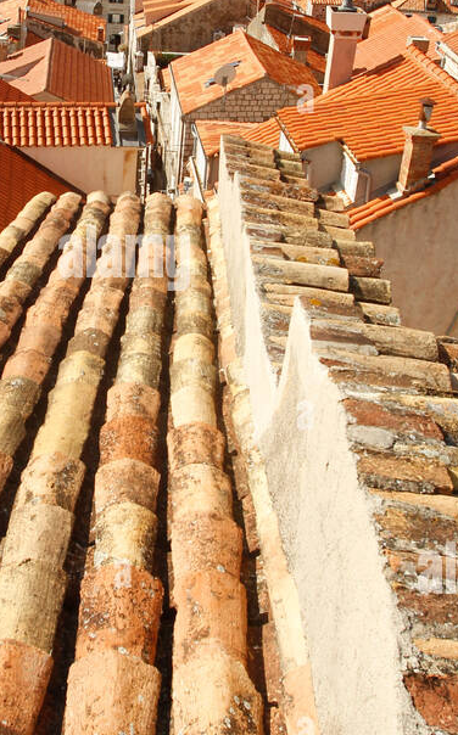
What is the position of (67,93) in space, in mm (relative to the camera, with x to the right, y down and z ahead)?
(-4167, -7122, 24033)

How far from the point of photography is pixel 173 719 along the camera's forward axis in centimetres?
307

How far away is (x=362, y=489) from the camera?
2966 mm

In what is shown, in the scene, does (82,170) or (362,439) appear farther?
(82,170)

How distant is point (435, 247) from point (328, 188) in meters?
1.68

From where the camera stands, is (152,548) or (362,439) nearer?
(362,439)

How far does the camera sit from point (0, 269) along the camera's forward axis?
7.62 meters

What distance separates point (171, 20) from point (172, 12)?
1910 millimetres

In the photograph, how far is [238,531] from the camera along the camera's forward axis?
3951 millimetres

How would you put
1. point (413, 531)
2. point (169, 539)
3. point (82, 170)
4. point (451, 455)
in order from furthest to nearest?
1. point (82, 170)
2. point (169, 539)
3. point (451, 455)
4. point (413, 531)

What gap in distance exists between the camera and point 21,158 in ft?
46.8

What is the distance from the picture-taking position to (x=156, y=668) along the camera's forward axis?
3286mm

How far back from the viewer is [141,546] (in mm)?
3803

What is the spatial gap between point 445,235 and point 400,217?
2.37 ft

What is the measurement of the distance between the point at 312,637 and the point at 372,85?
13.7m

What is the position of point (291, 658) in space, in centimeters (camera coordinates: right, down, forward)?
(20, 97, 329)

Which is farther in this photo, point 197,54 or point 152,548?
point 197,54

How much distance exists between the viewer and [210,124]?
774 inches

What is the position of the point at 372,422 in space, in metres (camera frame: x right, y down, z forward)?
(0.48, 0.18, 3.32)

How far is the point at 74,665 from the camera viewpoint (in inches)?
128

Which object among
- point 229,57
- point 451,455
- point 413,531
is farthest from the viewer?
point 229,57

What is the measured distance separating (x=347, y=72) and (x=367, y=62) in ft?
16.7

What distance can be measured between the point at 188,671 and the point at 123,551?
68cm
